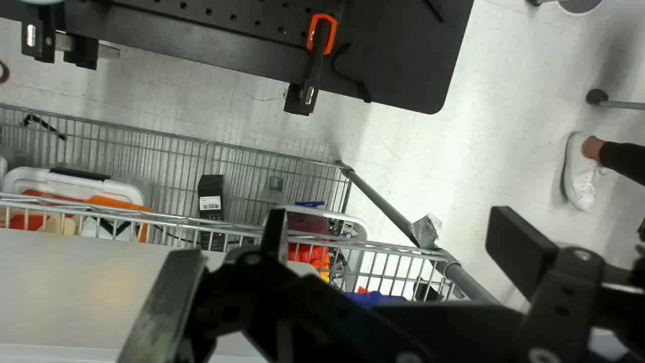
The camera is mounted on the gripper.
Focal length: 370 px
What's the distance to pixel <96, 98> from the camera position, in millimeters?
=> 1067 mm or so.
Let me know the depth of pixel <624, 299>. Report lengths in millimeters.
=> About 112 mm.
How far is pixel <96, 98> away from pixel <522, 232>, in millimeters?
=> About 1213 mm apart.
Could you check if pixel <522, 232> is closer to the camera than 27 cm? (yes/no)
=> Yes.
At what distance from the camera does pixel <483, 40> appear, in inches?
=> It's about 50.6 in away.
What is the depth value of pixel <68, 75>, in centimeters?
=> Roughly 103.8 cm.
